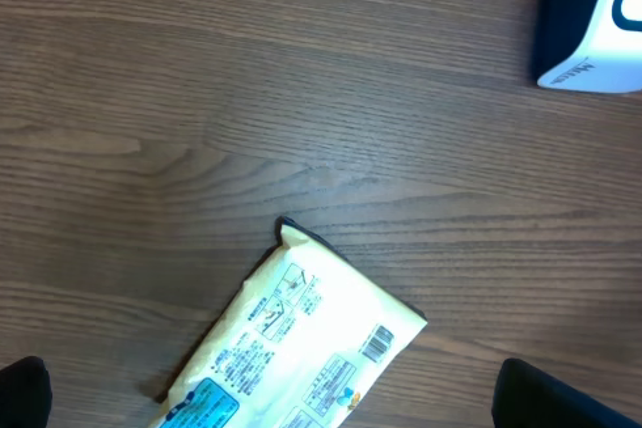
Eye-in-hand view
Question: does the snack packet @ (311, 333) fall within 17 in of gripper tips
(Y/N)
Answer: Y

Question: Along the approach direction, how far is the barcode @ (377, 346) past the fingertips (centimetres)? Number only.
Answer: 17.0

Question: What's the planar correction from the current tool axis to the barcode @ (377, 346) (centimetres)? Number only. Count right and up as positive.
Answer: (8.2, -13.8)

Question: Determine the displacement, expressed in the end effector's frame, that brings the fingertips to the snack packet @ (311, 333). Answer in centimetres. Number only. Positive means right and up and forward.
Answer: (3.5, -13.6, 18.2)

